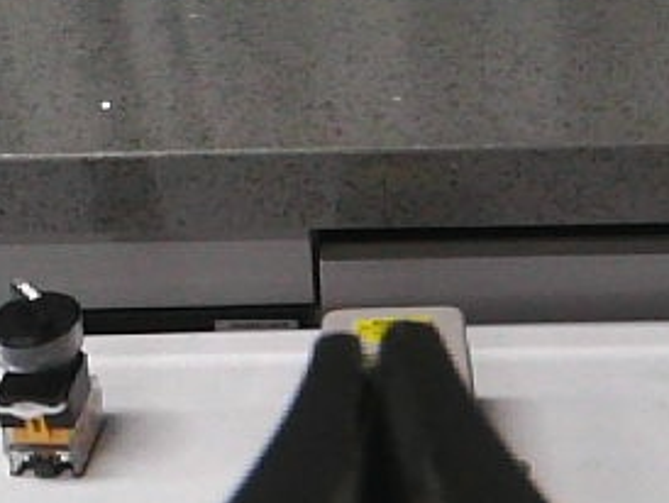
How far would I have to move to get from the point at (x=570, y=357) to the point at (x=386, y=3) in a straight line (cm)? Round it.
Approx. 23 centimeters
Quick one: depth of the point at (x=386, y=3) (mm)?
Approx. 657 millimeters
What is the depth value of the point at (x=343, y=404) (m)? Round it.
Approx. 0.10 meters
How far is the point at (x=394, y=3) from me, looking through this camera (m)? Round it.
Approx. 0.66 meters
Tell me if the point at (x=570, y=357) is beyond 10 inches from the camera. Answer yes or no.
Yes
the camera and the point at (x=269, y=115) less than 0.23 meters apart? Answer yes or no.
No
